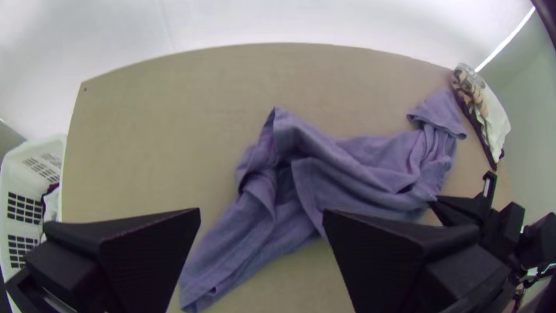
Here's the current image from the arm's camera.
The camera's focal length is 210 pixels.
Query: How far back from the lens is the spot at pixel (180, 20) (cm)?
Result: 28.9 cm
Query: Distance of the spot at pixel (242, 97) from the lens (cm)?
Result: 30.0 cm
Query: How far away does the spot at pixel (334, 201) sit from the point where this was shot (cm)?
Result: 23.1 cm
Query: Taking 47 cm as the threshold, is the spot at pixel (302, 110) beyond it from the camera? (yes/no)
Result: No
